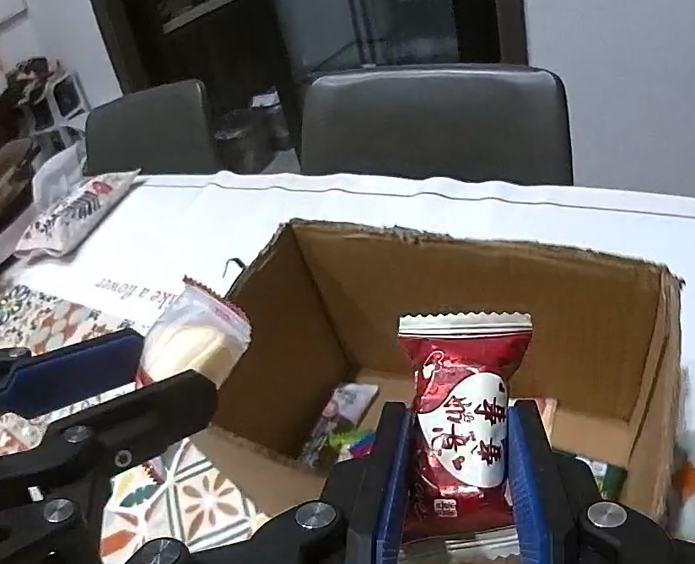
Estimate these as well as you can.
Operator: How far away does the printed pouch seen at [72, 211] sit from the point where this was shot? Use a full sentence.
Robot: The depth of the printed pouch seen at [72, 211] is 74.2 cm.
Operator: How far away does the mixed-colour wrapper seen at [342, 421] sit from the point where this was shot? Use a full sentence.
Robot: The depth of the mixed-colour wrapper seen at [342, 421] is 35.8 cm.
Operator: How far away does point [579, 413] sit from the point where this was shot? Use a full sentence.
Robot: The depth of point [579, 413] is 31.9 cm.
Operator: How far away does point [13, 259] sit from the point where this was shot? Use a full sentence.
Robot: The depth of point [13, 259] is 81.2 cm.
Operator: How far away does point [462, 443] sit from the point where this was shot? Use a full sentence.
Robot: The depth of point [462, 443] is 10.4 cm.
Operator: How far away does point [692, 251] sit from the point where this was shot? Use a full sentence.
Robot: The depth of point [692, 251] is 41.1 cm.
